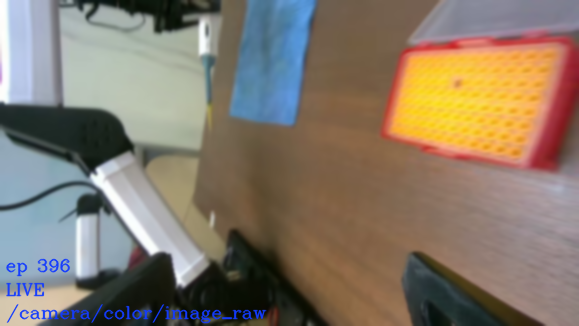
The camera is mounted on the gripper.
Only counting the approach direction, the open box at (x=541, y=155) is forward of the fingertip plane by 0.109 meters.
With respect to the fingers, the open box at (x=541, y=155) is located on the right.
